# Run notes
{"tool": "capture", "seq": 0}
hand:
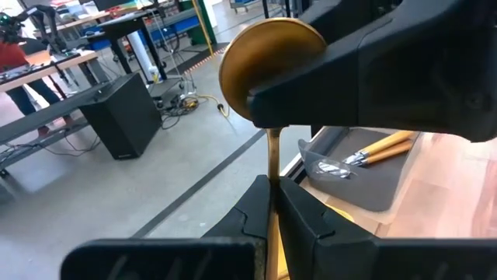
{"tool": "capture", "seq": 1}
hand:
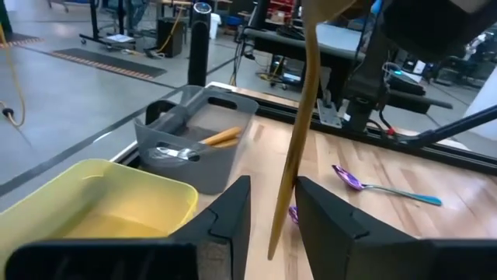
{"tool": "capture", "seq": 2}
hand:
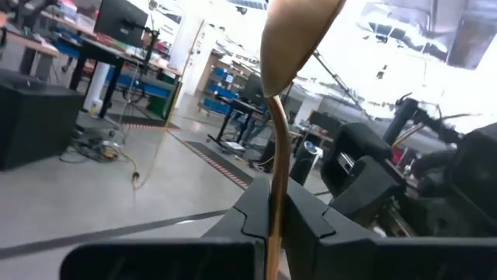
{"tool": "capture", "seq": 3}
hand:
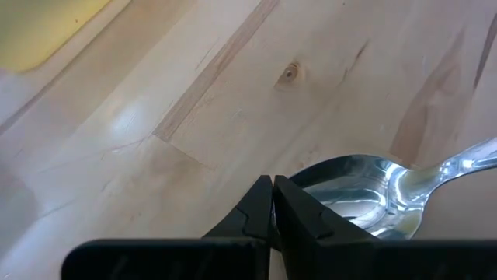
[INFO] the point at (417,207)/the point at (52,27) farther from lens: the point at (52,27)
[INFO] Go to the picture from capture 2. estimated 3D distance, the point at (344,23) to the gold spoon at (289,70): 4.48 meters
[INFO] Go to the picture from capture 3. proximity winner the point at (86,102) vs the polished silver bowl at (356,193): the polished silver bowl at (356,193)
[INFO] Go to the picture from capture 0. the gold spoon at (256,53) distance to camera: 0.09 meters
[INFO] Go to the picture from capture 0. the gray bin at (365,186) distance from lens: 0.32 meters
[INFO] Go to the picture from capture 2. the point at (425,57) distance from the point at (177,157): 3.88 meters
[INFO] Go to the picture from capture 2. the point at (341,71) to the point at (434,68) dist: 1.44 meters
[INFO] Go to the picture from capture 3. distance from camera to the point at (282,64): 0.14 meters
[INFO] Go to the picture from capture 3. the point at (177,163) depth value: 0.12 meters
